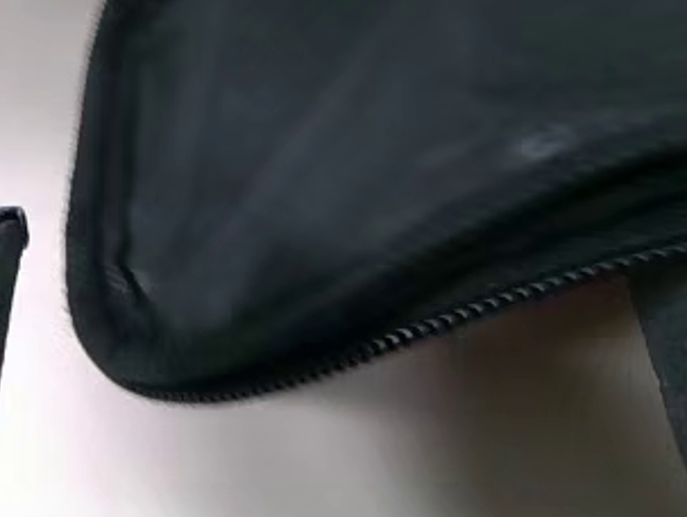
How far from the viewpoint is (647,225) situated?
92 mm

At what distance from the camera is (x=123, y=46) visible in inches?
6.80

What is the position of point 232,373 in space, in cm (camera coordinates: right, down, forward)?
(-1.4, 1.4, 11.5)

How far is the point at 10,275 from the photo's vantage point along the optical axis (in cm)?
9.8

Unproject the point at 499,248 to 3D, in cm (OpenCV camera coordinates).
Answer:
(1.6, -0.1, 9.5)

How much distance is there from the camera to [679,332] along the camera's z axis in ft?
0.303

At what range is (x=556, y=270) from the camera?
9.4cm

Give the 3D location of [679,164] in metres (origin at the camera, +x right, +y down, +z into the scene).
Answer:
(0.032, -0.009, 0.092)

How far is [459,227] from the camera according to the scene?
9.5 cm

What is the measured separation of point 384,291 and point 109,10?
11.2 cm

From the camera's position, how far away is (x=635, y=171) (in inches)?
3.63

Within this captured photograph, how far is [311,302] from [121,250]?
4.8 cm

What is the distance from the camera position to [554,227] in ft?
0.307

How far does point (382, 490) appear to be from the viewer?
0.430 ft
